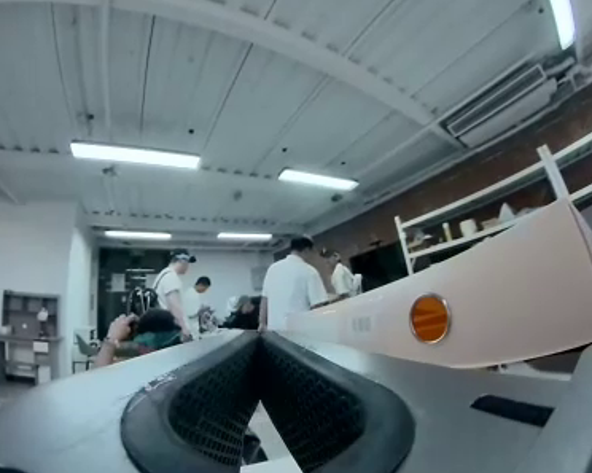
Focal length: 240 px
camera depth of the spot at pixel [110, 131] - 169 centimetres
camera depth of the spot at pixel [196, 223] - 456 centimetres
camera depth of the spot at pixel [381, 94] - 195 centimetres
camera depth of the spot at pixel [74, 362] - 260 centimetres
camera depth of the spot at pixel [331, 89] - 206 centimetres
